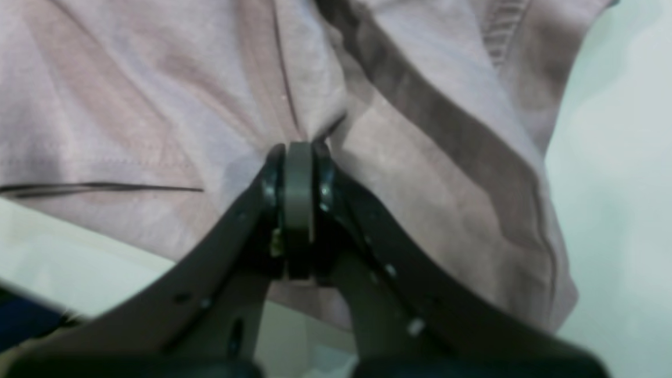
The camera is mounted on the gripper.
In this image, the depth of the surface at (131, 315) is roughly 2.1 in.
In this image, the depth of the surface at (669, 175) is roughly 4.4 in.
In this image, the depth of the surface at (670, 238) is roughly 4.4 in.
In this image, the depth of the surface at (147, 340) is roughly 1.9 in.
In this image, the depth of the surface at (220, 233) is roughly 3.0 in.
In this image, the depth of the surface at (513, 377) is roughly 1.5 in.
